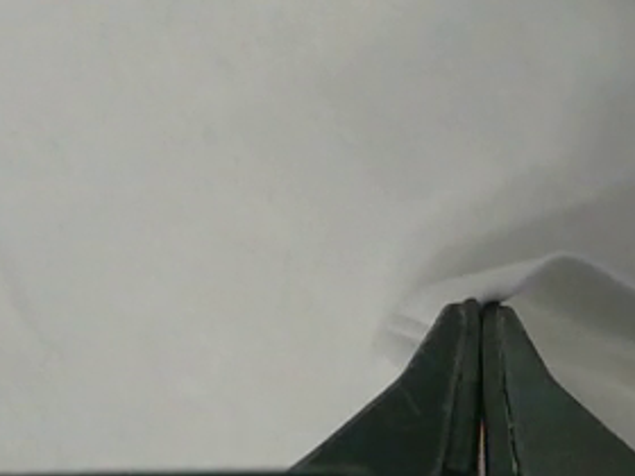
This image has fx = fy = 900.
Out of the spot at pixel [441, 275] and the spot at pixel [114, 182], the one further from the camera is the spot at pixel [114, 182].
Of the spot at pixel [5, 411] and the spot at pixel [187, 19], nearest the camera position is the spot at pixel [187, 19].
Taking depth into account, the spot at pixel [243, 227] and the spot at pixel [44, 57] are 5.7 centimetres apart.
